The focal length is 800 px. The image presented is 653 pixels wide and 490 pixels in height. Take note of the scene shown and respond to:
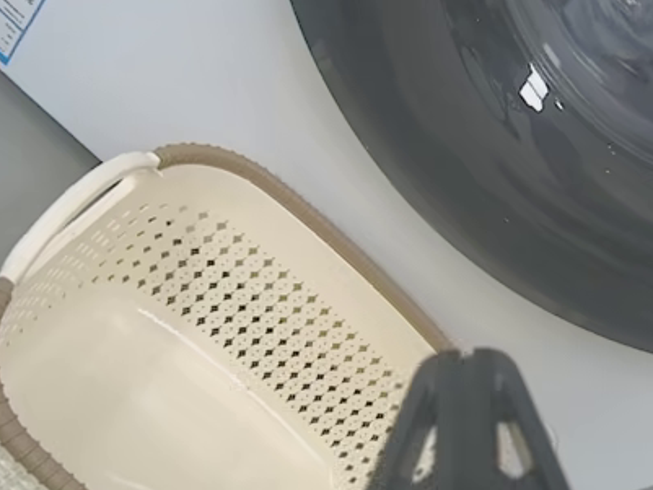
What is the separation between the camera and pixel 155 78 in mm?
492

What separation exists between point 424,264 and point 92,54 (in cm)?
23.5

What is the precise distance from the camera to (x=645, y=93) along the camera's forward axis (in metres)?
0.410

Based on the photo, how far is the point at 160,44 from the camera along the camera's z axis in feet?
1.564

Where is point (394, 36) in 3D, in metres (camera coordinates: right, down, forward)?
(0.033, -0.099, 0.377)

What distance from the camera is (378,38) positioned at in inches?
14.90

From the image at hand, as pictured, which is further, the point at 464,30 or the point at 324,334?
the point at 324,334

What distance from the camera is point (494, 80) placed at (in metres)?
0.378

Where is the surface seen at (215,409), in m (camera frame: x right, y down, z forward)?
(-0.070, 0.110, 0.547)

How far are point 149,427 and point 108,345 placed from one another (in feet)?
0.188

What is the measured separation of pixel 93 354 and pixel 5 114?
0.550 ft

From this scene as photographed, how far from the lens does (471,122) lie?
1.266 feet

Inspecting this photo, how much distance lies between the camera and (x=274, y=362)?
1.810ft

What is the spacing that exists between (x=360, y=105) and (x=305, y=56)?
0.189 ft

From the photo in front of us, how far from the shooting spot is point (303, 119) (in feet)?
1.527

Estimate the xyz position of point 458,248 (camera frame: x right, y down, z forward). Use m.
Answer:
(0.073, 0.003, 0.430)

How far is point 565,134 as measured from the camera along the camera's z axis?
38.6 cm

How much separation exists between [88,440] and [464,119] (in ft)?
0.947

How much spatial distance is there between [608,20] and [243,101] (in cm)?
21.6
